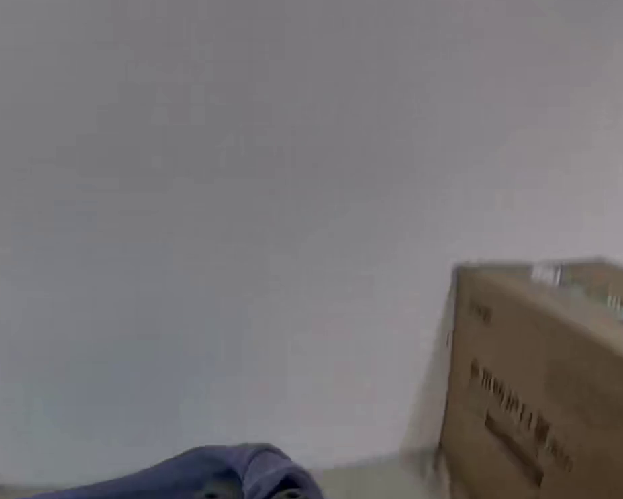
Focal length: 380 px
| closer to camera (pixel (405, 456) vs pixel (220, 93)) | Pixel (220, 93). |
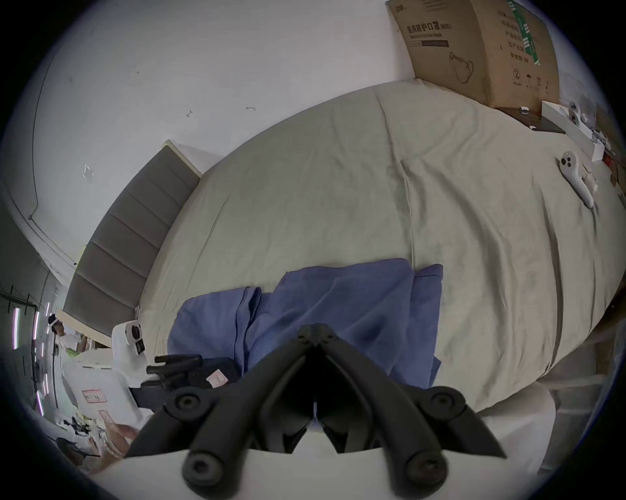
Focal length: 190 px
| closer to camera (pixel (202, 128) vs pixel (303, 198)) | Pixel (303, 198). |
